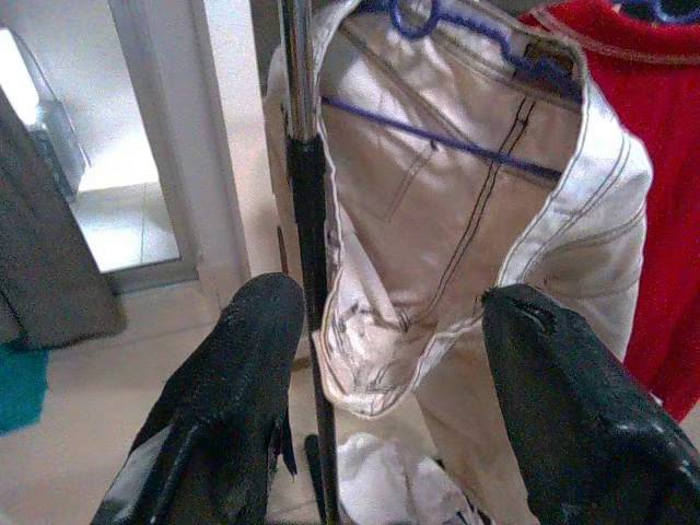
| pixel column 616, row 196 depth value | 0.244 m |
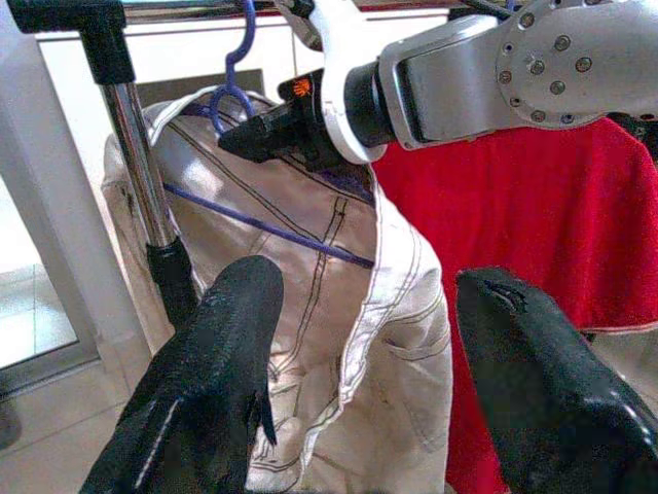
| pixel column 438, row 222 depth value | 0.481 m |
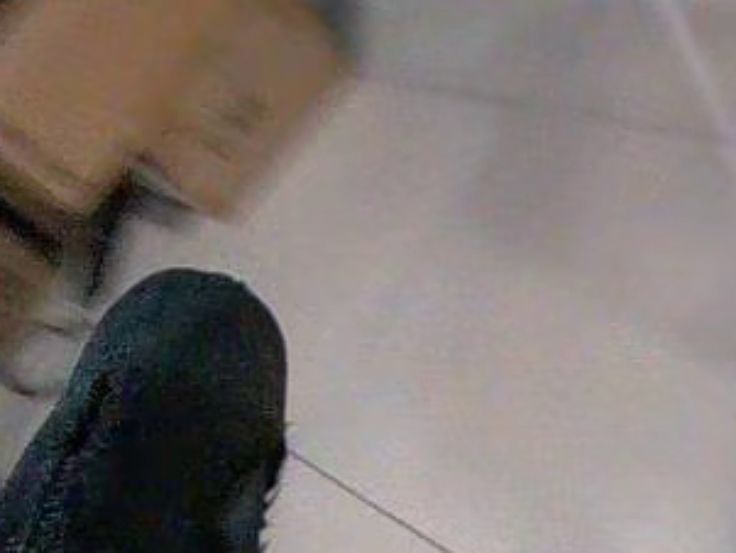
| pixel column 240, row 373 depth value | 0.090 m |
